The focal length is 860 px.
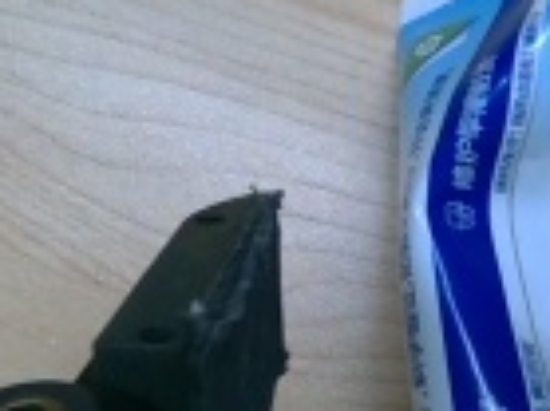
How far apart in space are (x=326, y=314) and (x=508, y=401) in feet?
0.15

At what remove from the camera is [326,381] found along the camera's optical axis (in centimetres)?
14.6

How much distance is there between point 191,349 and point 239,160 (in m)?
0.09

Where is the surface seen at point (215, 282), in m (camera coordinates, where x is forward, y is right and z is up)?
(0.083, -0.005, -0.007)

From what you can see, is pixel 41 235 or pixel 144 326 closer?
pixel 144 326

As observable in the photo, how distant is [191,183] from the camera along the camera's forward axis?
162mm

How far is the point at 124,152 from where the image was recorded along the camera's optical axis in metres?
0.16

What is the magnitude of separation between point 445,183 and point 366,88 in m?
0.04

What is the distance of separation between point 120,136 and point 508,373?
0.09 m

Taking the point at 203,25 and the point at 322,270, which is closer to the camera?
the point at 322,270

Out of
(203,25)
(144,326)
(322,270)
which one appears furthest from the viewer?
(203,25)

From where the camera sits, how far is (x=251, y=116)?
0.17 m

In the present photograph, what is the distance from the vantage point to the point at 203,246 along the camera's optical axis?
0.09m

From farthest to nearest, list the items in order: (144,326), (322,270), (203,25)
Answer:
(203,25)
(322,270)
(144,326)

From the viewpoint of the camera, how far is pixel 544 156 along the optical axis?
0.13 m

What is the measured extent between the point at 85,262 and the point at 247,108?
0.135 ft

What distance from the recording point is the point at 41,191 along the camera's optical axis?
6.37 inches

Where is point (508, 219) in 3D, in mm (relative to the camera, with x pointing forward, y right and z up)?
(129, 36, -2)

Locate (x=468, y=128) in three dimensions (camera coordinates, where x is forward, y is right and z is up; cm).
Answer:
(13.2, 3.0, 1.2)

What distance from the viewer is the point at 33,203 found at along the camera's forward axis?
0.529 feet

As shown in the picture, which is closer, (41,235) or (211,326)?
(211,326)

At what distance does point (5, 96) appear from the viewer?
0.17 m

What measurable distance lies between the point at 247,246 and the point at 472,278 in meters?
0.04
